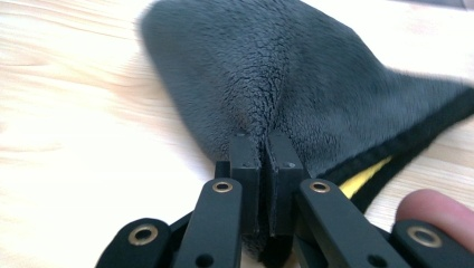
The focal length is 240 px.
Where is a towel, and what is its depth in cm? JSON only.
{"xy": [267, 69], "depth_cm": 13.7}
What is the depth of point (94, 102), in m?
0.180
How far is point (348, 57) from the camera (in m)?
0.169
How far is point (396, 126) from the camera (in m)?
0.149
